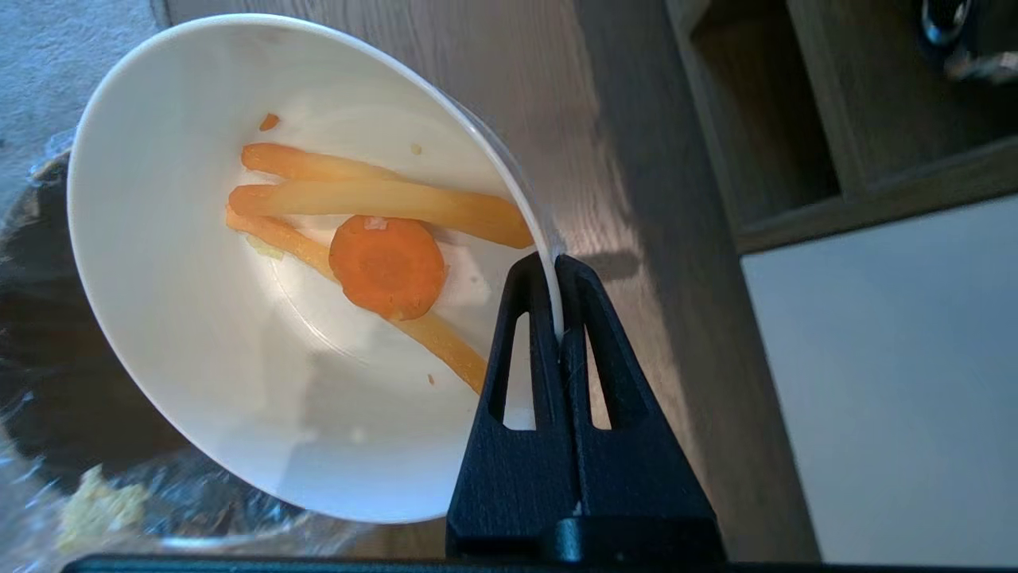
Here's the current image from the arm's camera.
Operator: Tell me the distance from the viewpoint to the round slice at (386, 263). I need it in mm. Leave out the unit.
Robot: 138
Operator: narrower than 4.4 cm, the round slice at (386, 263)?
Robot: yes
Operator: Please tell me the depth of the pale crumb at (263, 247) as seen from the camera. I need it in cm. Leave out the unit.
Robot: 15.6
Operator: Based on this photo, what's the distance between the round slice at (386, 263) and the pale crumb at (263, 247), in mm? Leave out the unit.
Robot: 47
